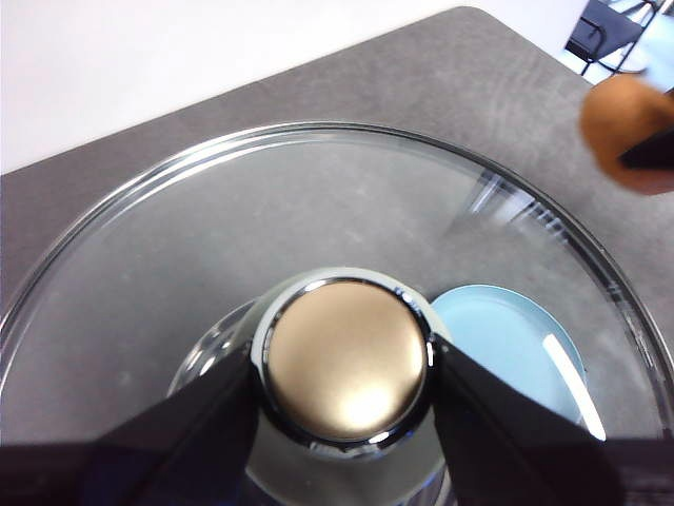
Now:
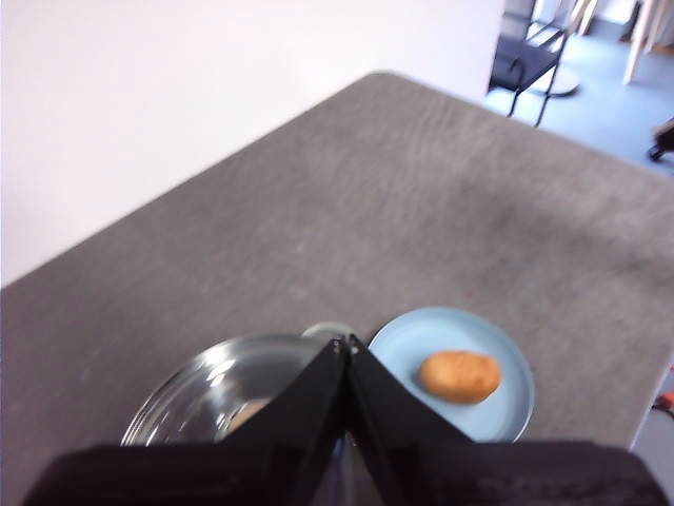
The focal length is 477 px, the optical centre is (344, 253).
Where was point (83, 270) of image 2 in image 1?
[130, 162]
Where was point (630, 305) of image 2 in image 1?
out of view
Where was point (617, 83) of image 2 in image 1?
out of view
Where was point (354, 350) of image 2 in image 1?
on the gripper
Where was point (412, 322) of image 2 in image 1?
[471, 294]
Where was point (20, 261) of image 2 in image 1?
[63, 138]
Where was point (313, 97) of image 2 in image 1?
[395, 19]
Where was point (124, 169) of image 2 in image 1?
[188, 58]
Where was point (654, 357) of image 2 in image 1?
out of view
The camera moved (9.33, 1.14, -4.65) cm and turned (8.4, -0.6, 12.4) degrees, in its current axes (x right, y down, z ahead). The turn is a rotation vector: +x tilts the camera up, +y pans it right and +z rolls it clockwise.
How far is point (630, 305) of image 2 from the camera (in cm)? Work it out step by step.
Same point in image 1: out of view, so can't triangulate
Depth by eye: about 67.2 cm
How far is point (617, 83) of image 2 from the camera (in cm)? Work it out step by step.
Same point in image 1: out of view, so can't triangulate
Depth by eye: about 267.1 cm
